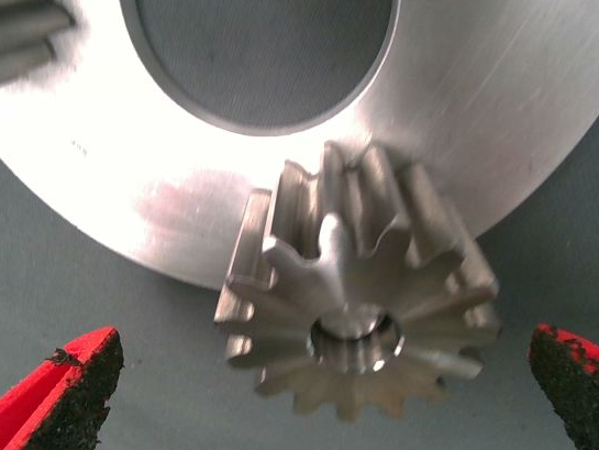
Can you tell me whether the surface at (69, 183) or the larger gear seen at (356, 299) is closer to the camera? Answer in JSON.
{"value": "larger gear seen at (356, 299)"}

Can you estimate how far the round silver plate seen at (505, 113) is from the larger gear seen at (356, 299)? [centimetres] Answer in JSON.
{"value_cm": 4.7}

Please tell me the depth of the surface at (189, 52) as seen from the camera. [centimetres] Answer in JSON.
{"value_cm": 8.4}

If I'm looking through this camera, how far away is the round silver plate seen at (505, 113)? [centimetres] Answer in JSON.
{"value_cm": 8.2}

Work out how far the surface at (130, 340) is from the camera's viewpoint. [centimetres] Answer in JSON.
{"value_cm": 12.9}

